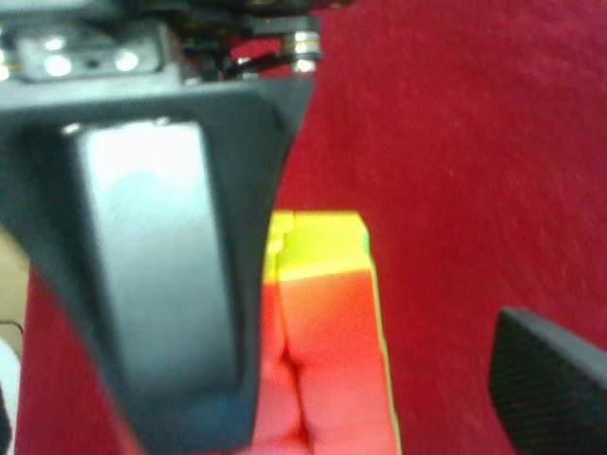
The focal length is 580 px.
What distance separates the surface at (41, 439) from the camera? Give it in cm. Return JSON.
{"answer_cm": 32.3}

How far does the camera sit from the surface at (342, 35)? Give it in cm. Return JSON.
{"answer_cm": 40.1}

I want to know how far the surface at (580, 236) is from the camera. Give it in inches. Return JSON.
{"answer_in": 13.6}

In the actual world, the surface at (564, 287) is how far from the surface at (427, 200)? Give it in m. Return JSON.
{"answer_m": 0.091}

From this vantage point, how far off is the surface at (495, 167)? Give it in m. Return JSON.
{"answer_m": 0.361}

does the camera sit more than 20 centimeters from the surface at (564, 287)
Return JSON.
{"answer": true}

